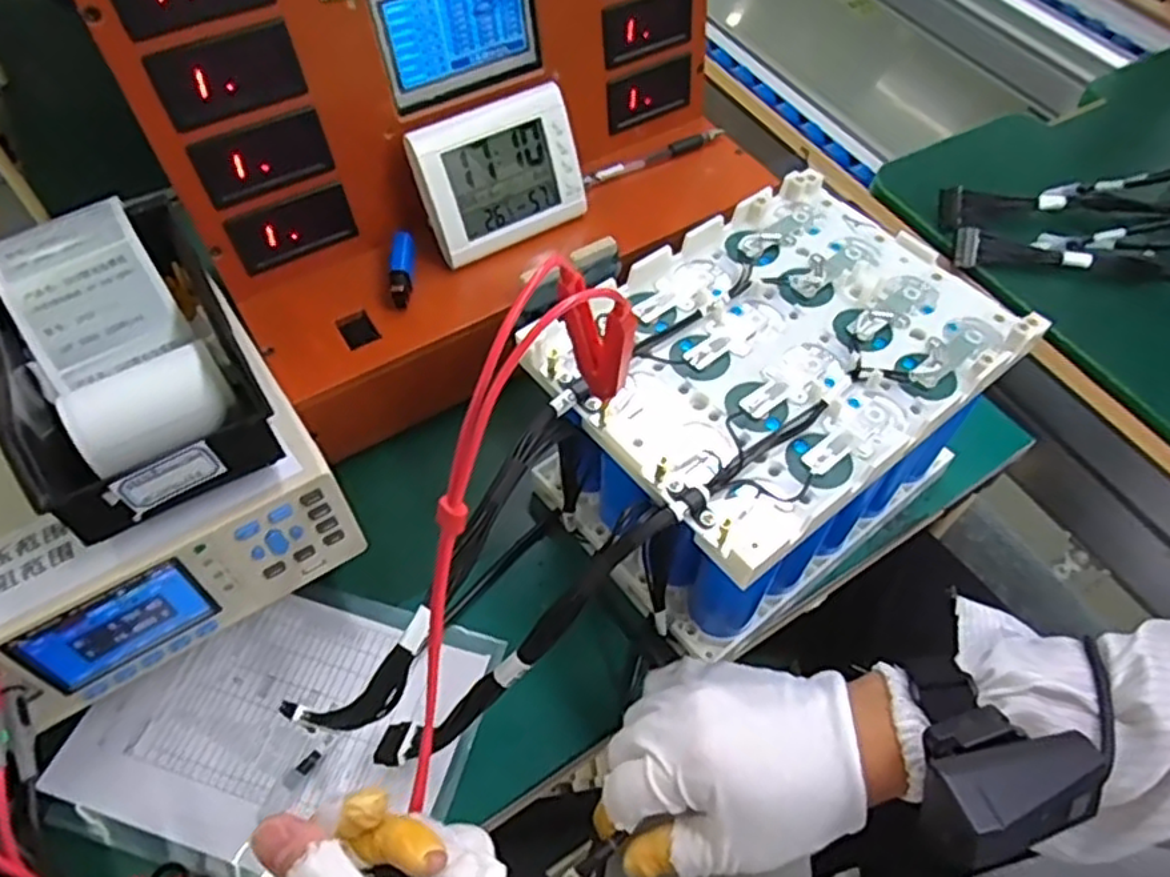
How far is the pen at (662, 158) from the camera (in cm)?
60.0
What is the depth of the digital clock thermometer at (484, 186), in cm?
52.5
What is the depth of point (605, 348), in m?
0.327
